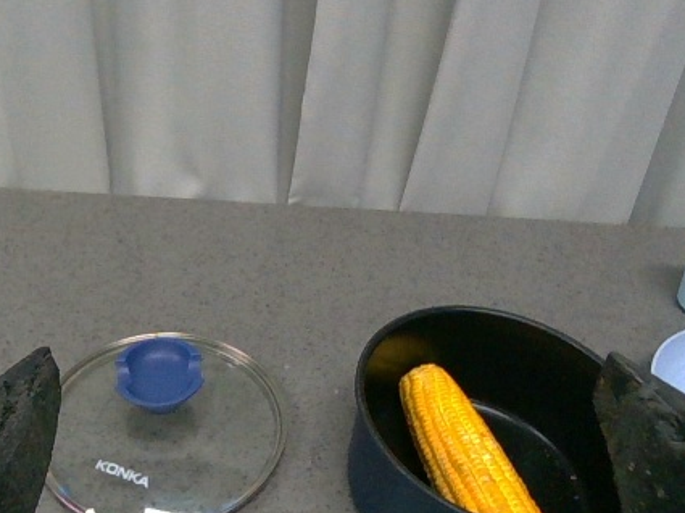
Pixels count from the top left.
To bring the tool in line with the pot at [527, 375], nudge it right.
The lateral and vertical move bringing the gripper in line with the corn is 10.5 cm right and 21.5 cm down.
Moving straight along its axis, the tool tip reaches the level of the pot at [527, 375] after 25.8 cm.
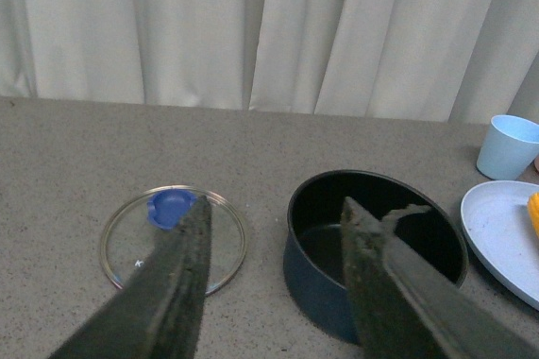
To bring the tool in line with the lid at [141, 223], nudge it left.
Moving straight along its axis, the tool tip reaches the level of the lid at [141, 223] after 27.0 cm.
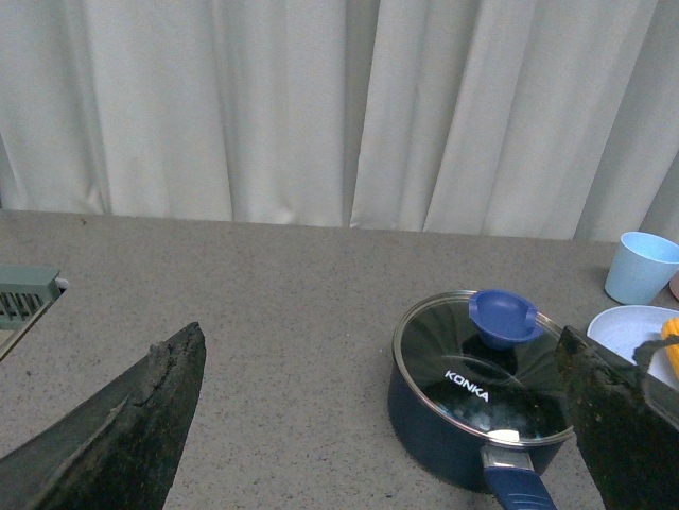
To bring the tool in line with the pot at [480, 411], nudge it right.
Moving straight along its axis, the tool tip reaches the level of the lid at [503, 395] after 15.3 cm.
